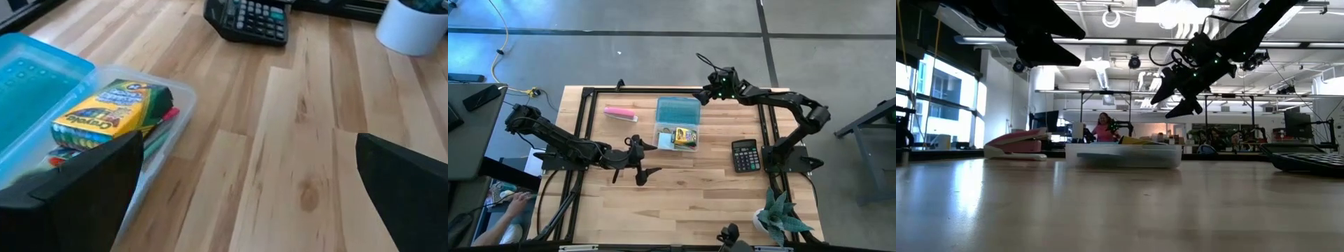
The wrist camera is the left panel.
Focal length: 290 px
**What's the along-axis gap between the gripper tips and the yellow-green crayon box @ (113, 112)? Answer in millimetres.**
156 mm

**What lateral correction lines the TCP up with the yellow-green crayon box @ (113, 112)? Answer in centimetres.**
12.3 cm left

